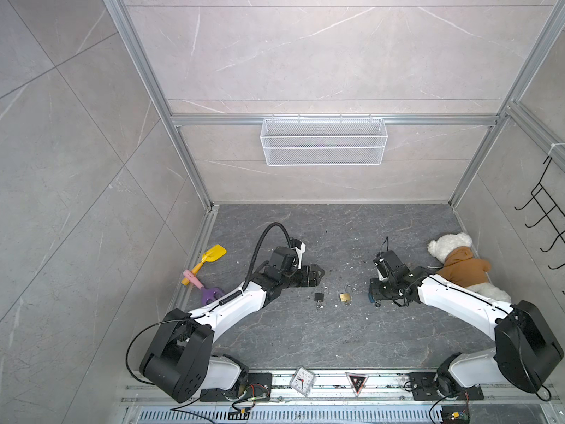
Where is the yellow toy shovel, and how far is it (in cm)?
(218, 251), 105.5 cm
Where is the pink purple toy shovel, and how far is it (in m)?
(205, 293), 0.940 m
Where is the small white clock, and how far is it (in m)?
(303, 380), 0.745 m
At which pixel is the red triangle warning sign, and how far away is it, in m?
(358, 380), 0.758 m
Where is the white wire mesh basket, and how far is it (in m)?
(283, 146), 0.956 m
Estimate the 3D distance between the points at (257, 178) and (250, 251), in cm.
33.1
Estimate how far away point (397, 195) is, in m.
1.25
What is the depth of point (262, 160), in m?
0.94
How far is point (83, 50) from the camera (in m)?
0.61
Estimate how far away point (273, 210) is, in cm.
120.8
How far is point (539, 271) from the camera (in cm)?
80.8
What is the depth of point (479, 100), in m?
0.91
